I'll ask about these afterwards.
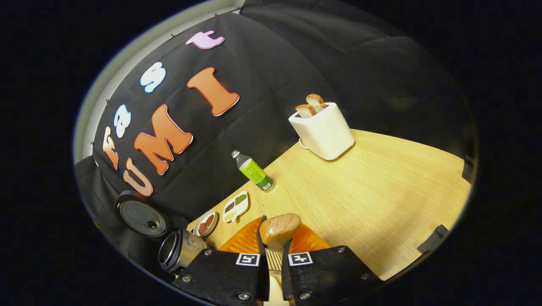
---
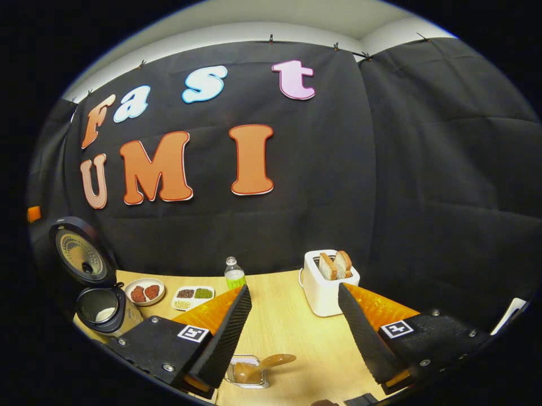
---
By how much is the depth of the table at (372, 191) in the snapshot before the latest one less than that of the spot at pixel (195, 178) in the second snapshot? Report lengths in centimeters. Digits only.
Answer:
43.8
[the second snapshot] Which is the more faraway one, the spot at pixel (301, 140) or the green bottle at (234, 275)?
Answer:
spot at pixel (301, 140)
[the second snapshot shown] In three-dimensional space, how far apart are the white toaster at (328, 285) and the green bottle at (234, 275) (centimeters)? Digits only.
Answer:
26.5
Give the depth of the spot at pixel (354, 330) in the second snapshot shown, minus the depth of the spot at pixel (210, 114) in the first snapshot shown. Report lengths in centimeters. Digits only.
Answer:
-51.3
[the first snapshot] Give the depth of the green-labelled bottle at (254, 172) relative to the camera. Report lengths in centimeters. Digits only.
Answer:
45.9
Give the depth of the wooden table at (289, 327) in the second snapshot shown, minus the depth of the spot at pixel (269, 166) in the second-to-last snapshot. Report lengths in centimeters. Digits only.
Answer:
-30.7
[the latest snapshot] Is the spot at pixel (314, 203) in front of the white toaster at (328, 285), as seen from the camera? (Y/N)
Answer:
N
